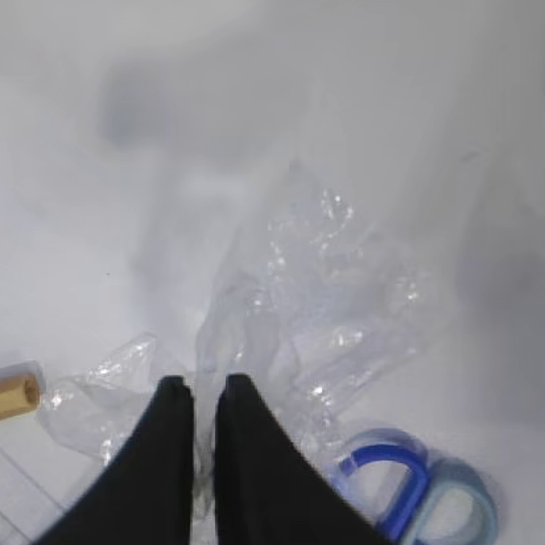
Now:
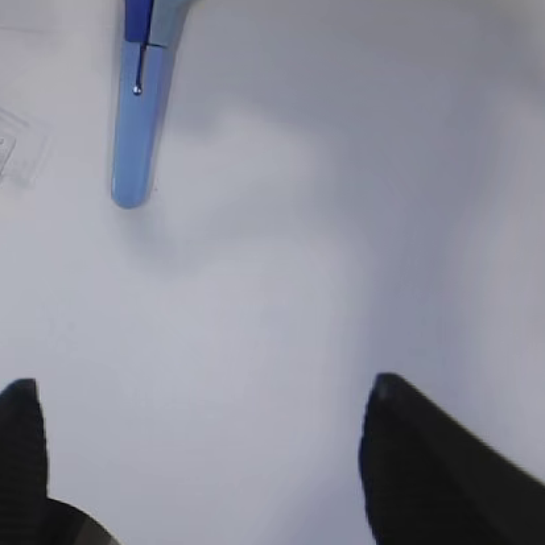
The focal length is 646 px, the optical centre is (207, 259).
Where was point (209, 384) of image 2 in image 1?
out of view
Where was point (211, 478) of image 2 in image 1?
out of view
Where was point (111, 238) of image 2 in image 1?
out of view
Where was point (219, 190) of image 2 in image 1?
out of view
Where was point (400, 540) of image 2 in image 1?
on the gripper
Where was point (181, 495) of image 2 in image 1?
out of view
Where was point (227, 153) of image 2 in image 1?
out of view
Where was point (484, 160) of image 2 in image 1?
out of view
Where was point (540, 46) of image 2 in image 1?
out of view
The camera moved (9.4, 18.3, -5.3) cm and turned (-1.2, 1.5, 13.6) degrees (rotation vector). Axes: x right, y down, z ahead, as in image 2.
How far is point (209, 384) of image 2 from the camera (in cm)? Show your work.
Match in image 1: out of view, so can't triangulate
Depth by eye: about 30.3 cm
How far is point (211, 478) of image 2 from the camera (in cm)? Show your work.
Match in image 1: out of view, so can't triangulate
Depth by eye: about 31.2 cm
